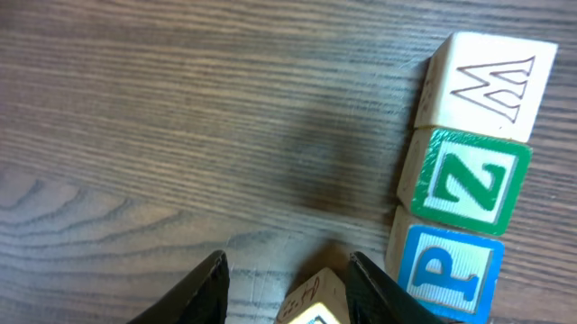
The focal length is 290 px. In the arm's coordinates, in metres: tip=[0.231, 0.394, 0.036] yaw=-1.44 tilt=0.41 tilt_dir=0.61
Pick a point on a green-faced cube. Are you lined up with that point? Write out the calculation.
Green-faced cube: pixel (465, 166)
Going straight down, the gripper lands at: (304, 228)
Offset right in the image: about 0.056 m
Offset up in the image: about 0.034 m
Image right, in the arm's axes = (cos(yaw), sin(yaw)) = (cos(-1.44), sin(-1.44)) = (0.130, -0.991)
Image up, in the arm's axes = (-sin(yaw), cos(yaw)) = (0.991, 0.130)
Move = offset right * image right + offset up * image up = 0.056 * (0.130, -0.991) + 0.034 * (0.991, 0.130) = (0.041, -0.051) m
Target = tip + move = (0.231, 0.394) + (0.041, -0.051) = (0.272, 0.343) m
Distance to move = sqrt(0.041^2 + (-0.051)^2) = 0.065 m
Lined up (within 0.02 m)? 0.065 >= 0.02, so no
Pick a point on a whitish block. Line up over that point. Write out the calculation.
Whitish block: pixel (489, 68)
Going straight down, the gripper lands at: (304, 228)
Offset right in the image: about 0.062 m
Offset up in the image: about 0.064 m
Image right, in the arm's axes = (cos(yaw), sin(yaw)) = (cos(-1.44), sin(-1.44)) = (0.130, -0.991)
Image up, in the arm's axes = (-sin(yaw), cos(yaw)) = (0.991, 0.130)
Move = offset right * image right + offset up * image up = 0.062 * (0.130, -0.991) + 0.064 * (0.991, 0.130) = (0.071, -0.053) m
Target = tip + move = (0.231, 0.394) + (0.071, -0.053) = (0.302, 0.341) m
Distance to move = sqrt(0.071^2 + (-0.053)^2) = 0.089 m
Lined up already (within 0.02 m)? 0.089 >= 0.02, so no
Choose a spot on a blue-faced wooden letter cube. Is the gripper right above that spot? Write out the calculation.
Blue-faced wooden letter cube: pixel (444, 261)
Going straight down, the gripper lands at: (304, 228)
Offset right in the image: about 0.052 m
Offset up in the image: about 0.002 m
Image right, in the arm's axes = (cos(yaw), sin(yaw)) = (cos(-1.44), sin(-1.44)) = (0.130, -0.991)
Image up, in the arm's axes = (-sin(yaw), cos(yaw)) = (0.991, 0.130)
Move = offset right * image right + offset up * image up = 0.052 * (0.130, -0.991) + 0.002 * (0.991, 0.130) = (0.009, -0.051) m
Target = tip + move = (0.231, 0.394) + (0.009, -0.051) = (0.240, 0.343) m
Distance to move = sqrt(0.009^2 + (-0.051)^2) = 0.052 m
Lined up (within 0.02 m)? 0.052 >= 0.02, so no
